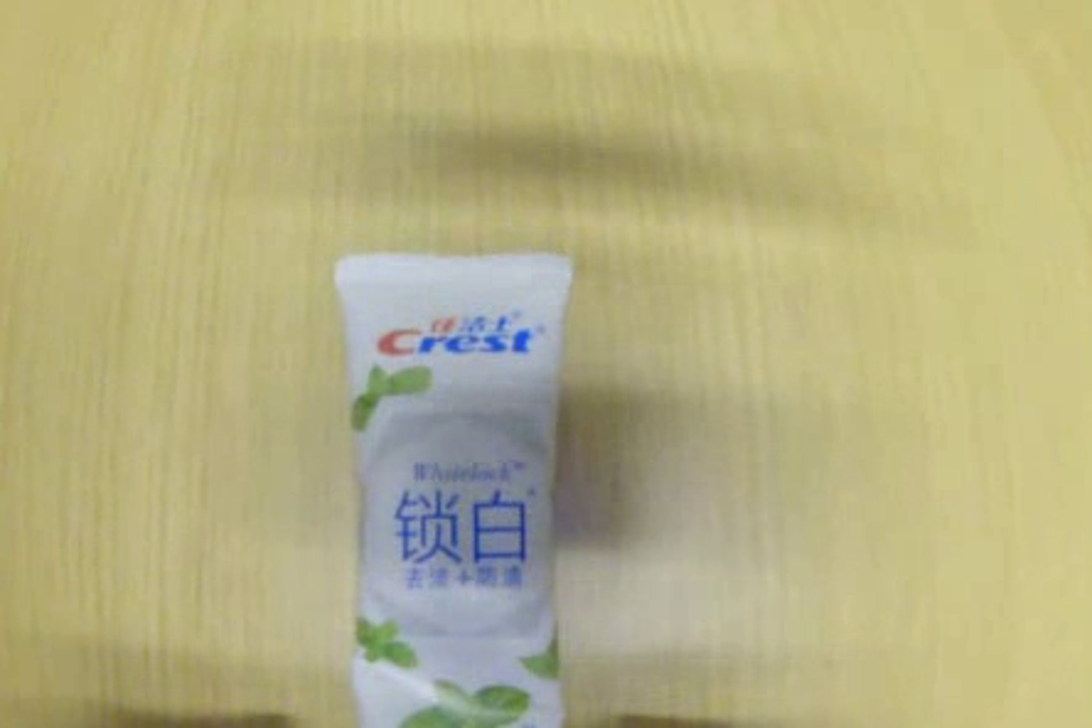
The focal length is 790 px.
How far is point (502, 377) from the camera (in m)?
0.138
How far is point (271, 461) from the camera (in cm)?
16.0
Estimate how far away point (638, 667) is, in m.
0.152
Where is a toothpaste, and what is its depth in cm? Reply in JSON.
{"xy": [453, 579], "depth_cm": 13.1}
